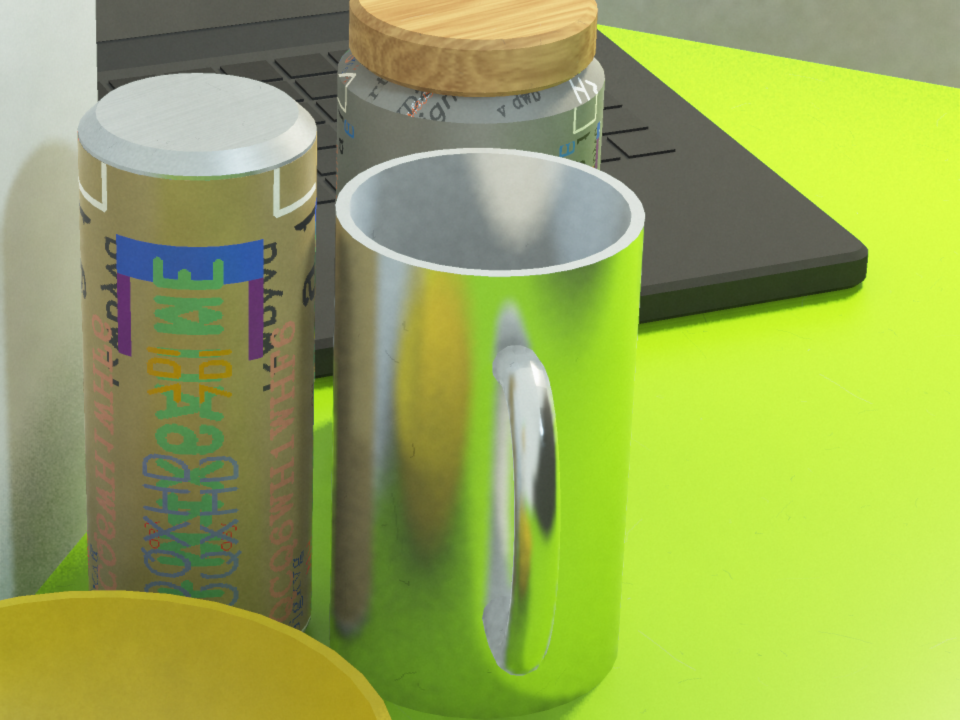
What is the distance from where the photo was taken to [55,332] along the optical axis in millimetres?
783

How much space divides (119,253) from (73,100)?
2.62 inches

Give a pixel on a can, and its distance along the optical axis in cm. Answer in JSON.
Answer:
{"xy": [200, 341], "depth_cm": 72.3}

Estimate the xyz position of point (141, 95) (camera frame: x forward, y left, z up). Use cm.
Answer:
(73.3, 7.6, 5.9)

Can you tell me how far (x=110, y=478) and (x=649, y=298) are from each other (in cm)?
23.4

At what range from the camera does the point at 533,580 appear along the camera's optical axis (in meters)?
0.697

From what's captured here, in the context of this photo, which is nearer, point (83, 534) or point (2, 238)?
point (2, 238)

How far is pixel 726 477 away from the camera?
0.862m

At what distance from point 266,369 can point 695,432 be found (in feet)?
0.608

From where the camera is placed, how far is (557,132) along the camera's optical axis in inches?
31.64

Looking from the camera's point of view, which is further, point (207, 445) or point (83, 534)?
point (83, 534)

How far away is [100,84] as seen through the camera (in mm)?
1053

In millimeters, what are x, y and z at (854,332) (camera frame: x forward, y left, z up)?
(941, -108, 8)

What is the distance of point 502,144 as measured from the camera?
0.798 metres

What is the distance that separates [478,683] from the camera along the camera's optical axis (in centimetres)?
75.1

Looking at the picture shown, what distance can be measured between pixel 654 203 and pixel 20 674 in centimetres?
33.2

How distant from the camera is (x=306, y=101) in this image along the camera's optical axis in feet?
3.440

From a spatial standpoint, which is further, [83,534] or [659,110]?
[659,110]
